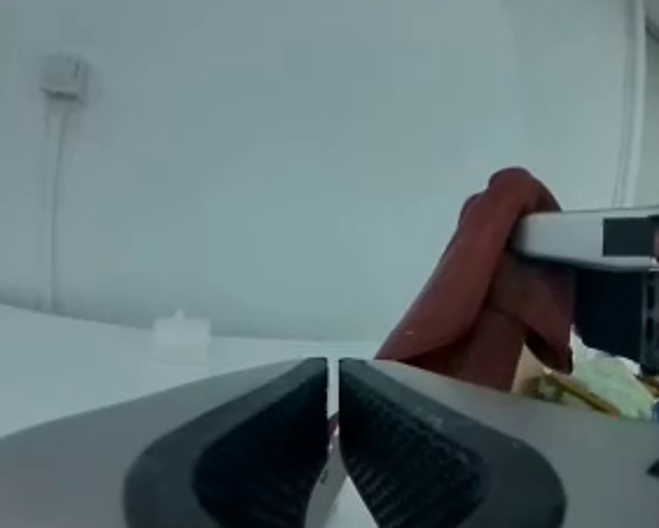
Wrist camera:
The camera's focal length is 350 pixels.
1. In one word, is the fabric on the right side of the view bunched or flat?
Bunched
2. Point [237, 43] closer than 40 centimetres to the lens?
nope
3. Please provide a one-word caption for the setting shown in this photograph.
Indoors
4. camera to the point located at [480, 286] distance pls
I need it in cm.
18.5 centimetres
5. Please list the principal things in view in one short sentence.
The view contains dark gripper fingers, a reddish-brown cloth, part of another mechanical device, a white surface, and a pale wall with a small box mounted on it.
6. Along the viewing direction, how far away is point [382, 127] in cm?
78.8 centimetres
